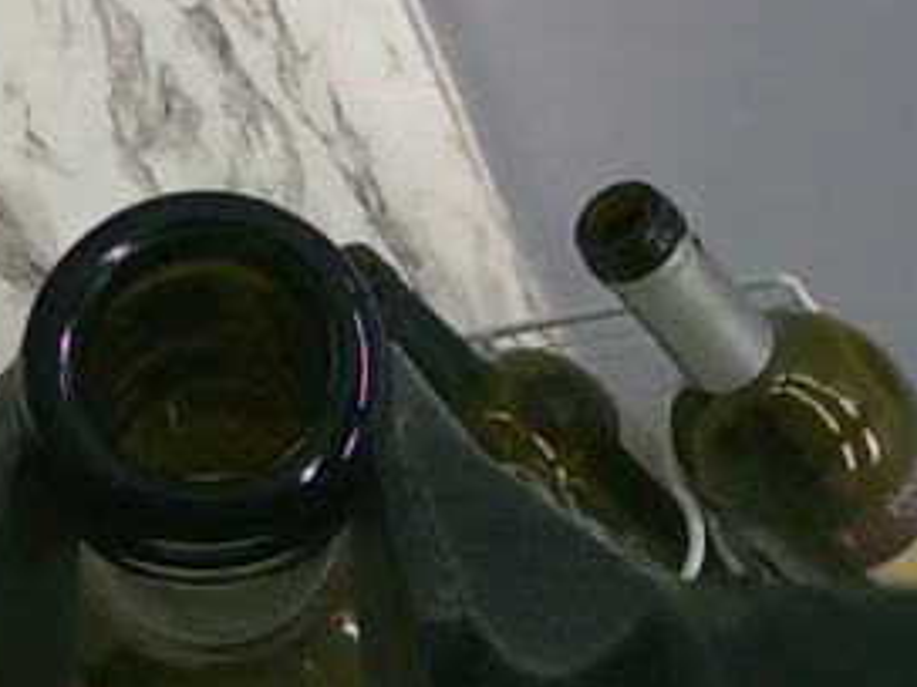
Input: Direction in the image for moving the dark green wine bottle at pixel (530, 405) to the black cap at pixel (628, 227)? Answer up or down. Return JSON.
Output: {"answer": "up"}
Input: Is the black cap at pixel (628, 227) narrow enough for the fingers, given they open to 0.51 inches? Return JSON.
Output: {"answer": false}
